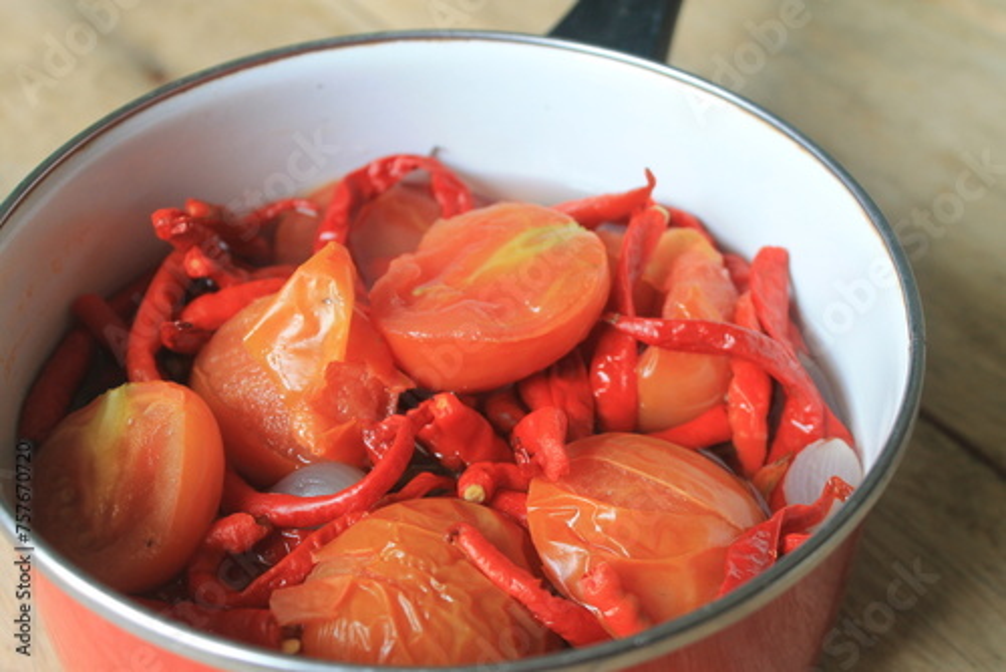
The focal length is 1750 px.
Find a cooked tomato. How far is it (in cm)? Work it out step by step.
Pixel: (413, 592)
Edge pixels: (272, 594), (532, 566)
Apparent span = sqrt((532 - 272)**2 + (594 - 566)**2) = 262 px
True span ~ 4.7 cm
Depth = focal length * true span / apparent span = 1750 * 4.7 / 262 = 31.4 cm
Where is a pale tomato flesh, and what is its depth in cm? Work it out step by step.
Pixel: (298, 375)
Edge pixels: (248, 477), (351, 262)
Apparent span = sqrt((351 - 248)**2 + (477 - 262)**2) = 238 px
True span ~ 4.9 cm
Depth = focal length * true span / apparent span = 1750 * 4.9 / 238 = 36.0 cm
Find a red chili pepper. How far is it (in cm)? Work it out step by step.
Pixel: (620, 343)
Edge pixels: (606, 431), (646, 208)
Apparent span = sqrt((646 - 606)**2 + (431 - 208)**2) = 227 px
True span ~ 4.8 cm
Depth = focal length * true span / apparent span = 1750 * 4.8 / 227 = 37.0 cm
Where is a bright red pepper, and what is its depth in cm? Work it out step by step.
Pixel: (751, 351)
Edge pixels: (614, 316), (823, 419)
Apparent span = sqrt((823 - 614)**2 + (419 - 316)**2) = 233 px
True span ~ 4.9 cm
Depth = focal length * true span / apparent span = 1750 * 4.9 / 233 = 36.8 cm
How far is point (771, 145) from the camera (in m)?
0.39
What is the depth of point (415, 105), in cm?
42.7
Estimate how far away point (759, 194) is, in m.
0.40
